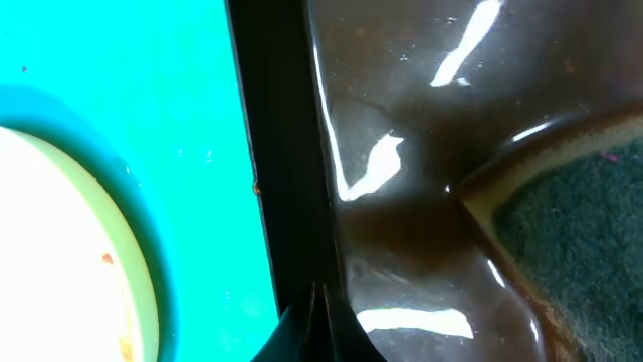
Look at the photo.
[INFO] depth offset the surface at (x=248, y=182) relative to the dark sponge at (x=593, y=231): 33 mm
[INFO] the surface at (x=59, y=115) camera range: 158 mm
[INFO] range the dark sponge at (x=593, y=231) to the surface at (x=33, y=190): 235 mm
